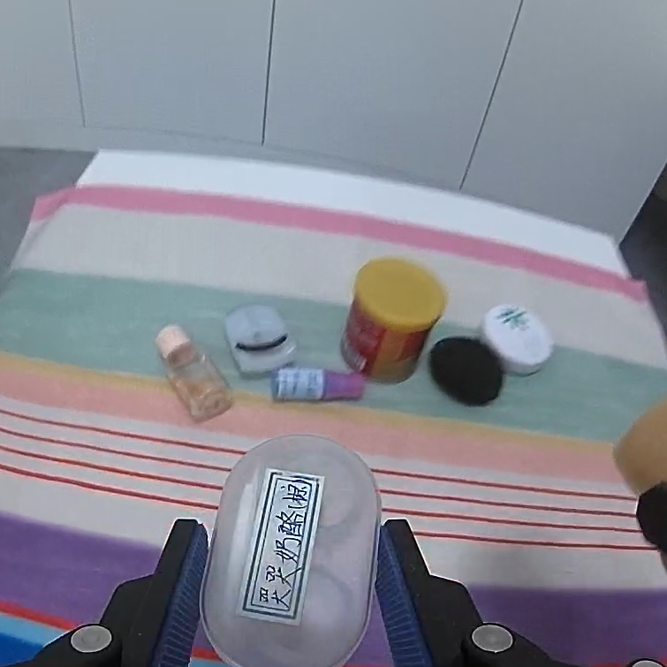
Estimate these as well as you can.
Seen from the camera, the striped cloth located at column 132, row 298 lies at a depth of 0.375 m.
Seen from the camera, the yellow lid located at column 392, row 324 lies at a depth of 0.306 m.
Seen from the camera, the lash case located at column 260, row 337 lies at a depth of 0.346 m.
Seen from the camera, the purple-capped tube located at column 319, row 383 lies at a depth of 0.329 m.
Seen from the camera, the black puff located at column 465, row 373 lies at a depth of 0.356 m.
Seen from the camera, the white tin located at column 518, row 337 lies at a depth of 0.369 m.
